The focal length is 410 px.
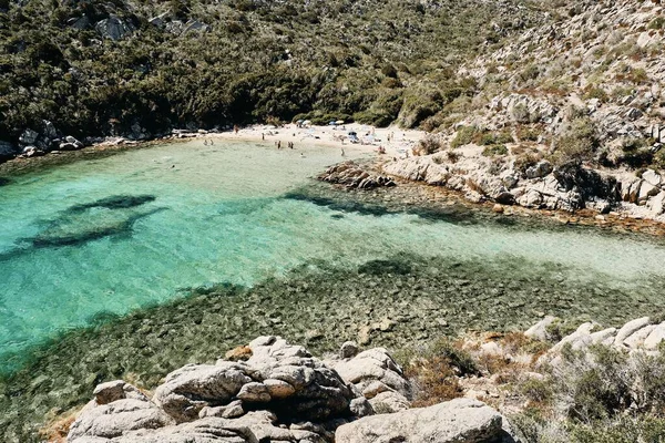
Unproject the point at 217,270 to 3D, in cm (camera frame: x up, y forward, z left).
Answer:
(-284, 2348, 661)

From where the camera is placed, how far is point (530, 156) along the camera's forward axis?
35344mm

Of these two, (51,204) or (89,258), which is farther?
(51,204)

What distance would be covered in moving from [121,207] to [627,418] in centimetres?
3580

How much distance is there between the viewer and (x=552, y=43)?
54.5 meters

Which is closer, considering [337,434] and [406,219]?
[337,434]

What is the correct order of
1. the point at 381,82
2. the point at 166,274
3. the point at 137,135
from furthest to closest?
the point at 381,82
the point at 137,135
the point at 166,274

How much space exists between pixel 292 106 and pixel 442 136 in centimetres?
3606

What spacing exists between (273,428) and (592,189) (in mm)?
33470

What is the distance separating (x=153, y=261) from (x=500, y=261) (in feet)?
68.3

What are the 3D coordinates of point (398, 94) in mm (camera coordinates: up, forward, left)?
(22077, 70938, -11472)

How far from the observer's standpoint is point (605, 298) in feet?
65.6

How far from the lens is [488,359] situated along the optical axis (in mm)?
14602

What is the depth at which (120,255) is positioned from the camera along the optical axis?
25.6 metres

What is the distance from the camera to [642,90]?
35.6 meters

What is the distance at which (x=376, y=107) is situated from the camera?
70.3 meters

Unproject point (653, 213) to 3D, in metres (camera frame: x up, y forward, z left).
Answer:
(0.60, 29.66, -23.34)

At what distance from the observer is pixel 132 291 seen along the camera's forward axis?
2133 cm

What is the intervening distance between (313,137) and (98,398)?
5398 centimetres

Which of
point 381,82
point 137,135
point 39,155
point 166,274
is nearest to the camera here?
point 166,274

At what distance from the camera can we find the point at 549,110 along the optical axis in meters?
39.4

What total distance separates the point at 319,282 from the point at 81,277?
13.5 m
